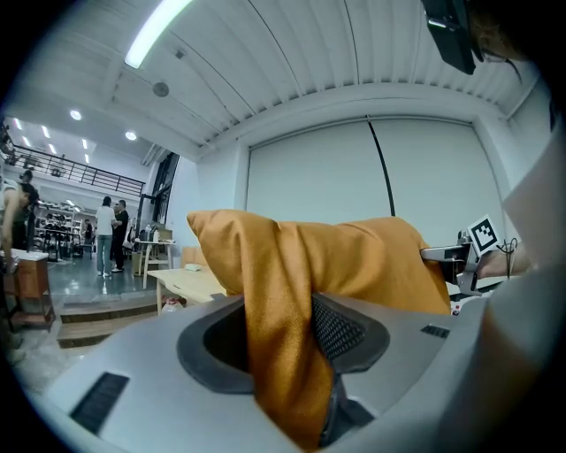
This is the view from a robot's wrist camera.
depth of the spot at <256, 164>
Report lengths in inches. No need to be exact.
The distance from the camera to the spot at <256, 164> is 74 in.
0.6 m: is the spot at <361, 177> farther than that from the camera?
yes
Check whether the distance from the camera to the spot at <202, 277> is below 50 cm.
no
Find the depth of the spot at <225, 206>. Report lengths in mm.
The camera is separated from the spot at <225, 206> by 1719 mm.
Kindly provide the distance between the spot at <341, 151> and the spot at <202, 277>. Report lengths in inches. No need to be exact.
The spot at <341, 151> and the spot at <202, 277> are 78 in apart.
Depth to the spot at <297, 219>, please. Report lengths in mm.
Looking through the camera, the spot at <297, 219> is about 1502 mm away.
